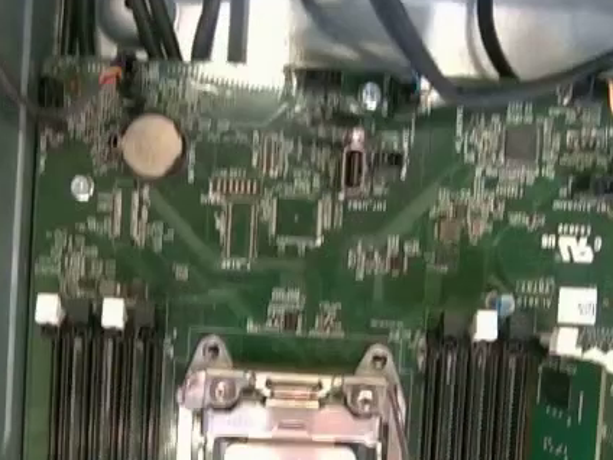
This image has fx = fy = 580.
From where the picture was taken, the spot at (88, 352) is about 183 millimetres away.
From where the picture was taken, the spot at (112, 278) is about 187 millimetres away.
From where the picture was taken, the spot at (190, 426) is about 184 millimetres away.
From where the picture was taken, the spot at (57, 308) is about 169 millimetres away.
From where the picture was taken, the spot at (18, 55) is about 179 millimetres away.
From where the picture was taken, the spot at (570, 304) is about 196 millimetres away.
